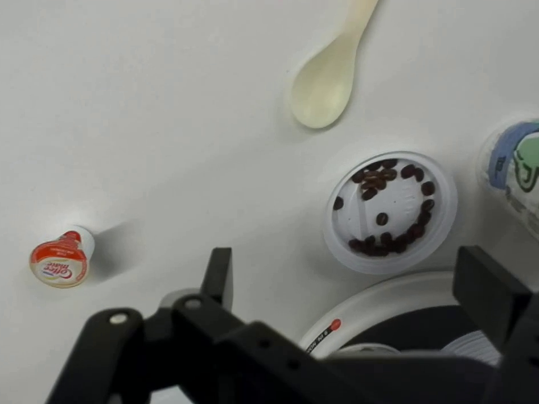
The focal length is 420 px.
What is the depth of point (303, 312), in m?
0.328
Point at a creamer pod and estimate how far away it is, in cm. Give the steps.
Position in the image: (62, 259)
Opposite edges: (54, 239), (79, 284)
Size in pixels = √((79 − 54)² + (284 − 239)²) = 51 px
Real size ≈ 3.3 cm
Depth = focal length × real size ÷ size in pixels = 420 × 3.3 ÷ 51 = 27.2 cm
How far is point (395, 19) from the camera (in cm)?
24.2
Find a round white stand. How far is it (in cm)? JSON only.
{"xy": [383, 296], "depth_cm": 30.8}
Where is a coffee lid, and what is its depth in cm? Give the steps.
Position in the image: (402, 203)
Opposite edges: (334, 258), (443, 169)
Size in pixels = √((443 − 334)² + (258 − 169)²) = 141 px
Real size ≈ 9.5 cm
Depth = focal length × real size ÷ size in pixels = 420 × 9.5 ÷ 141 = 28.3 cm
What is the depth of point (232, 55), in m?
0.241
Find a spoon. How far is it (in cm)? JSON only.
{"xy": [325, 85], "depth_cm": 24.6}
